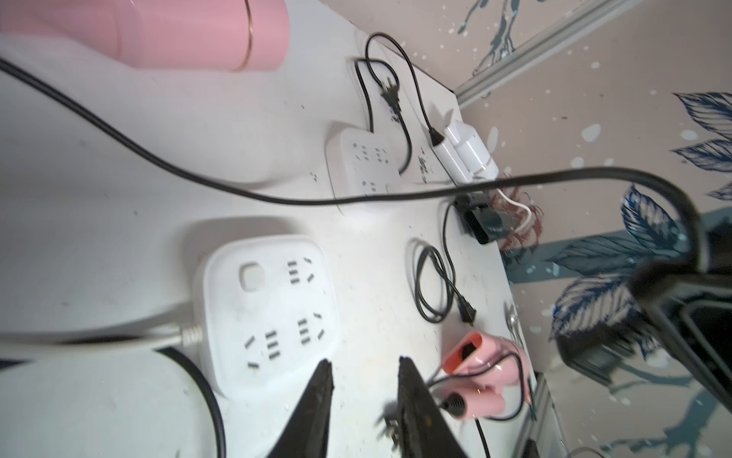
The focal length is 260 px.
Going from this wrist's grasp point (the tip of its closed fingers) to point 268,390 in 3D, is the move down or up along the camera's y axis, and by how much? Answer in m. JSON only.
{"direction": "down", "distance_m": 0.050}

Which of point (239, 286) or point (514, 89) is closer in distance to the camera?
point (239, 286)

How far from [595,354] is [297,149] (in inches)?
10.60

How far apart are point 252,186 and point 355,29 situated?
328 millimetres

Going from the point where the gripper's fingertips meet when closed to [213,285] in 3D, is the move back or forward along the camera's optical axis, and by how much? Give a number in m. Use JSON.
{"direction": "forward", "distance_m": 0.062}

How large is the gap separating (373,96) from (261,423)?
393 millimetres

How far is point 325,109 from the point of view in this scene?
312 mm

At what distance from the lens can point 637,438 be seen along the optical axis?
0.546 meters

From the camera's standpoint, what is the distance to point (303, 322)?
0.638 ft

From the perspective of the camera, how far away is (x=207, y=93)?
21.4cm

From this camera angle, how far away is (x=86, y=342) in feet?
0.446

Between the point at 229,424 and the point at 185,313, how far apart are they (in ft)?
0.248

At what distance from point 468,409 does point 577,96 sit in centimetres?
64.1

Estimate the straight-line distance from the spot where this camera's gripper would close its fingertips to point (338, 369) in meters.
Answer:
0.166

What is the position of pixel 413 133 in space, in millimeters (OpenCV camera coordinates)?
(90, -153, 467)

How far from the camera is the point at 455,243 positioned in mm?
477

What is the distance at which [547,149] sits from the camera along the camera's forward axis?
61.2 cm

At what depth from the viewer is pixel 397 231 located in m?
0.359

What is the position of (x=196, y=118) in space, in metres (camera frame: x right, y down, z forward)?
(-0.133, -0.078, 0.203)

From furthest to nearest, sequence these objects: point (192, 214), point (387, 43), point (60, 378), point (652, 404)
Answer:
1. point (652, 404)
2. point (387, 43)
3. point (192, 214)
4. point (60, 378)

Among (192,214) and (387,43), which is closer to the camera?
(192,214)

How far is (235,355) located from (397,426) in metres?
0.188

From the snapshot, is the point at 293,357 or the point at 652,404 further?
the point at 652,404

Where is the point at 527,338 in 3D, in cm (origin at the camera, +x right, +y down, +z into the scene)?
(43.0, 28.4, 67.9)

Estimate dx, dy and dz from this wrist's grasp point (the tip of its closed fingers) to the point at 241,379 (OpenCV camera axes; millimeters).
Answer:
(-75, 38, 61)

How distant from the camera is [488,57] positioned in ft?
2.069

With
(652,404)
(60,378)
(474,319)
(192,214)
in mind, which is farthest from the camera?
(652,404)
